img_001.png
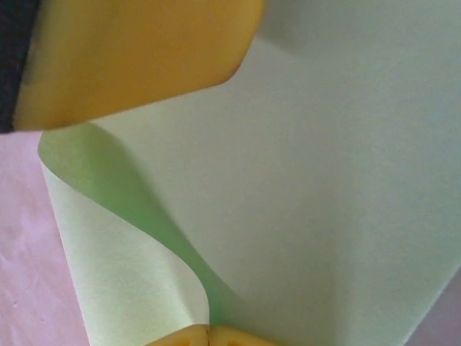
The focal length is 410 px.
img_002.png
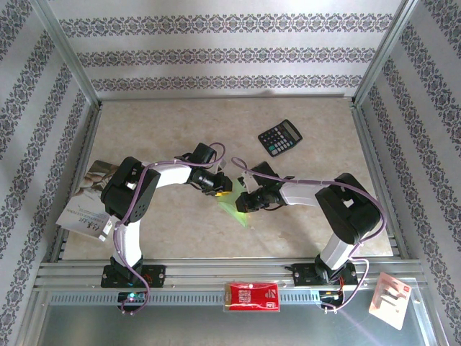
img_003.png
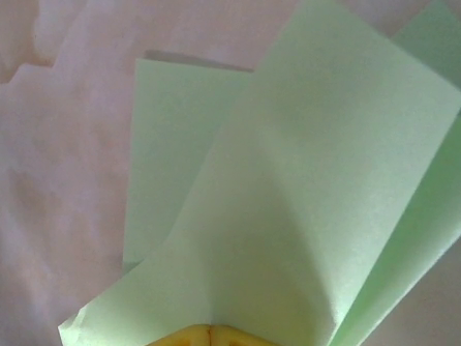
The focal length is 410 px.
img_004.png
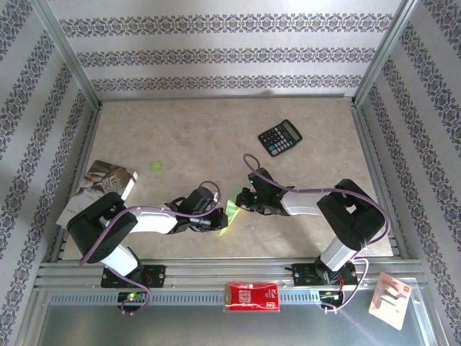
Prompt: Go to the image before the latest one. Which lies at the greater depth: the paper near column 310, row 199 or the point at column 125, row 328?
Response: The point at column 125, row 328 is farther.

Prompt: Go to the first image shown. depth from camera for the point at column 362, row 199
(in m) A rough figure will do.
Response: I'd say 0.07 m.

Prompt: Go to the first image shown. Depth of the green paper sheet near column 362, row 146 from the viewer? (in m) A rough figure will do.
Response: I'd say 0.07 m.

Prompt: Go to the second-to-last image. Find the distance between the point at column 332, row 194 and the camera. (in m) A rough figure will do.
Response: It's 0.07 m away.

